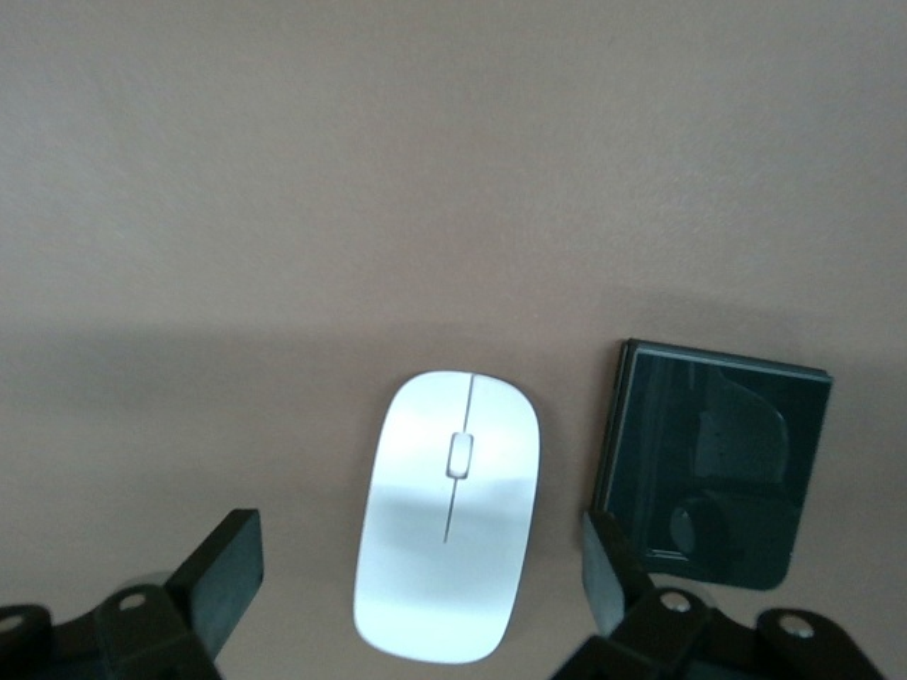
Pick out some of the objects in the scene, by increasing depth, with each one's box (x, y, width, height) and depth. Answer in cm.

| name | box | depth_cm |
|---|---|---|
| white computer mouse | [354, 371, 186, 292] | 18.2 |
| black glossy square box | [592, 340, 240, 249] | 18.8 |

